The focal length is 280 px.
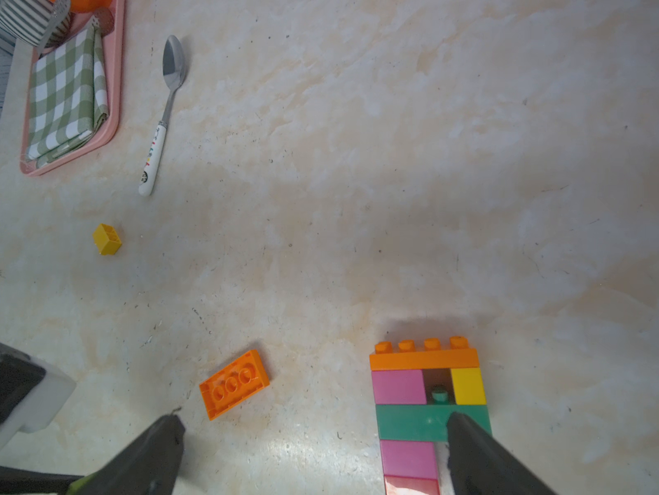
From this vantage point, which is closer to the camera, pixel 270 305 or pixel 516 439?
pixel 516 439

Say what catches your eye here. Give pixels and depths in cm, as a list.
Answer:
- spoon [164,116]: 33.1 cm
- loose orange brick [233,384]: 23.6 cm
- yellow brick [108,239]: 31.4 cm

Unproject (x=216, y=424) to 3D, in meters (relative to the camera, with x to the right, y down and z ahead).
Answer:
(-0.105, 0.152, 0.242)

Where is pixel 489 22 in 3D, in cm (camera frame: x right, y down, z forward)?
(12.3, -16.1, 23.0)

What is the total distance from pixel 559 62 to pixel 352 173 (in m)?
0.157

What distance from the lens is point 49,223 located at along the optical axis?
0.387 metres

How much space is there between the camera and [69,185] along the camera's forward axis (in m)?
0.385

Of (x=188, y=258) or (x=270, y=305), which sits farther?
(x=188, y=258)

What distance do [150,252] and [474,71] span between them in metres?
0.352

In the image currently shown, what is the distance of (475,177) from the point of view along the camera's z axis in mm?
212

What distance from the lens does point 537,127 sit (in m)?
0.206

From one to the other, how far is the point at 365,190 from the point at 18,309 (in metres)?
0.521

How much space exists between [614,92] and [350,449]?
0.947 feet

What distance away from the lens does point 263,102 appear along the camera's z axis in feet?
0.956

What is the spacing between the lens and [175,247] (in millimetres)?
297

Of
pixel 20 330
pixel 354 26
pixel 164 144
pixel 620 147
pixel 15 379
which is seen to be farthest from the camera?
pixel 20 330

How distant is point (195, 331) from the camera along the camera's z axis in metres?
0.268

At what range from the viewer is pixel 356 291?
0.224m
